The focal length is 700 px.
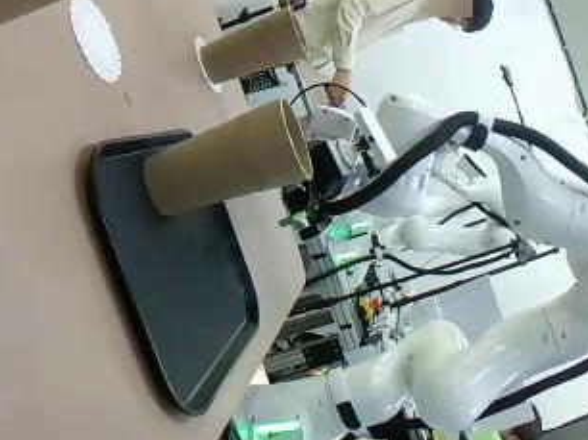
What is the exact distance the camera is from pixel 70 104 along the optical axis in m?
0.581

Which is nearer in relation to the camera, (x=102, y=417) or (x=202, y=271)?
(x=102, y=417)

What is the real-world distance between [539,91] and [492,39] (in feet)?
1.431

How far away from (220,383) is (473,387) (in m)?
0.493

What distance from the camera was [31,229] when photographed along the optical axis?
468 millimetres

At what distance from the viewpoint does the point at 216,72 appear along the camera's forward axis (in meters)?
1.066

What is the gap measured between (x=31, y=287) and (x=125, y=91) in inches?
13.12

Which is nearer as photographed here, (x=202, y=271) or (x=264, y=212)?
(x=202, y=271)

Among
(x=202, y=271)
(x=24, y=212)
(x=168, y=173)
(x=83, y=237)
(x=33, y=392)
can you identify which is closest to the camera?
(x=33, y=392)

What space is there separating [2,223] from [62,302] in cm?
7.7

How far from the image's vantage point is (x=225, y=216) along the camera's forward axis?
35.04 inches

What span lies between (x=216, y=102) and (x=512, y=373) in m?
0.627

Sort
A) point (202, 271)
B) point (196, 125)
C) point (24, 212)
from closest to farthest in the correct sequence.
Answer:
point (24, 212) < point (202, 271) < point (196, 125)

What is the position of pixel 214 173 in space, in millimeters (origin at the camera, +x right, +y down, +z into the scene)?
(-76, -44, 661)

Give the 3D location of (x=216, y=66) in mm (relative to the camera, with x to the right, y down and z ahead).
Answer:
(-120, -239, 1058)

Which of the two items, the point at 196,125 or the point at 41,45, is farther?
the point at 196,125

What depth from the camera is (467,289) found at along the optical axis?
2.702 metres

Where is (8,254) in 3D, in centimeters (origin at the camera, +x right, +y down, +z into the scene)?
(-18.6, 2.3, 42.9)

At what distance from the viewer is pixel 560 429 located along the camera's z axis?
4.070m

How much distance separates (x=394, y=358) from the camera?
1108 mm

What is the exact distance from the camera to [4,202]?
442mm

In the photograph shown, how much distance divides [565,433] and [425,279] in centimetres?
209.2

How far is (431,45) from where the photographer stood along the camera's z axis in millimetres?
4198
